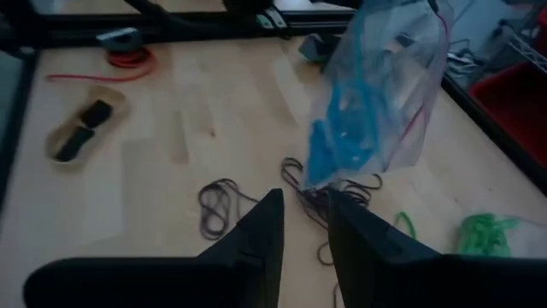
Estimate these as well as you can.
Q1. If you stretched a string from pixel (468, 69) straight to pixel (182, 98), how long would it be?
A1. Approx. 89.9 inches.

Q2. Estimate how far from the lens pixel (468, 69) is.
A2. Approx. 79.5 inches.

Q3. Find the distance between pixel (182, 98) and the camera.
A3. Approx. 17.5 inches.

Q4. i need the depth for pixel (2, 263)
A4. Approx. 10.8 inches.

